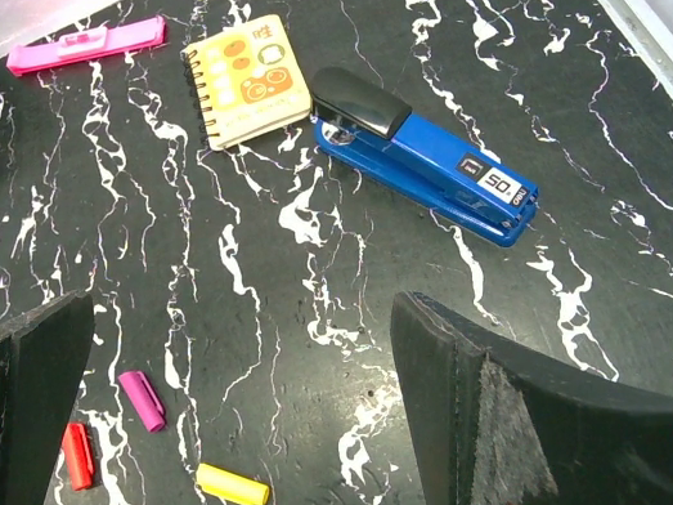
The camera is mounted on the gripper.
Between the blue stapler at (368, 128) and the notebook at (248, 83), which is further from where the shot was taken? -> the notebook
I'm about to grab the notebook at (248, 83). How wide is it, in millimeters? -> roughly 80 mm
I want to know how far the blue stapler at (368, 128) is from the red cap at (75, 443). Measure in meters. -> roughly 0.267 m
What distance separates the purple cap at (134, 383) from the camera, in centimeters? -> roughly 32.2 cm
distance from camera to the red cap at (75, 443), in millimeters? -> roughly 320 mm
